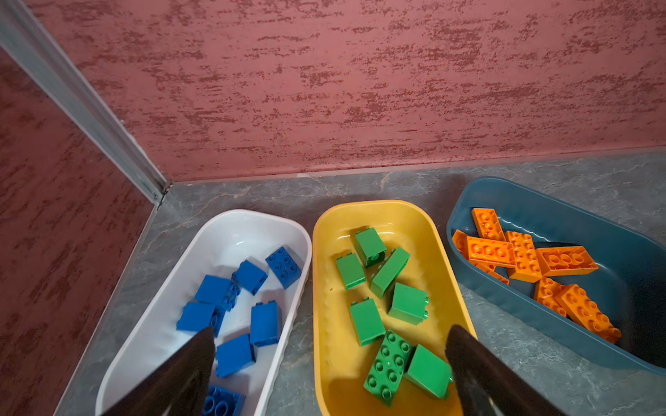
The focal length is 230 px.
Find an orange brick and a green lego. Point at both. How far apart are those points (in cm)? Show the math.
Orange brick: pixel (560, 260), depth ≈ 32.1 cm
Green lego: pixel (385, 376), depth ≈ 25.7 cm
Difference across the image ≈ 27.6 cm
Depth difference = 32.1 - 25.7 = 6.4 cm
Straight-line distance = √(difference across the image² + depth difference²) = √(27.6² + 6.4²) = 28.3 cm
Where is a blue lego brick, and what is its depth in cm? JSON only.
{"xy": [267, 314], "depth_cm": 28.7}
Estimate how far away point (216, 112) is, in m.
0.390
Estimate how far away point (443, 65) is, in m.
0.347
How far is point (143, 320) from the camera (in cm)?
25.9
